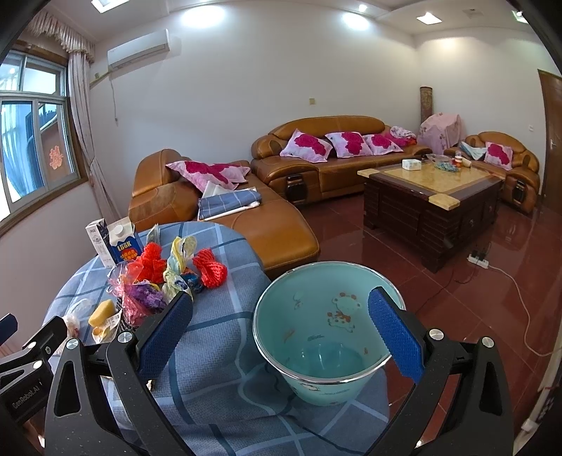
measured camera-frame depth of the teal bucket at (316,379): 19 cm
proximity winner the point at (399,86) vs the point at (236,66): the point at (236,66)
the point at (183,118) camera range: 216 cm
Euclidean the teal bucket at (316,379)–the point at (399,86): 437 cm
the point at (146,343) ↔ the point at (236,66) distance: 293 cm
